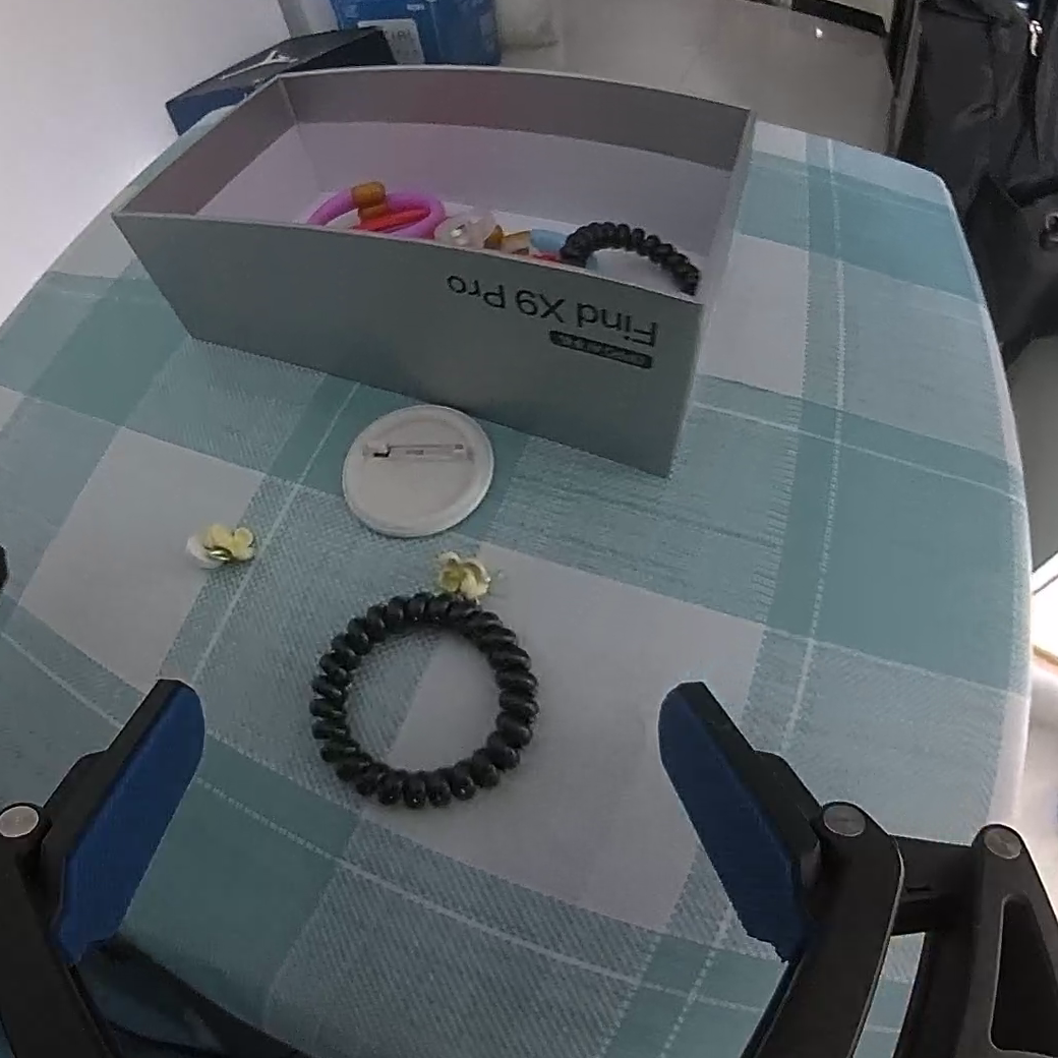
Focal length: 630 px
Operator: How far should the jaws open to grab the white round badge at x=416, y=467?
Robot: 4 centimetres.
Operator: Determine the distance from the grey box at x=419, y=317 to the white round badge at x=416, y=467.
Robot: 4 centimetres.
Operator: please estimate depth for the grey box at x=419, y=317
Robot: 15 centimetres.
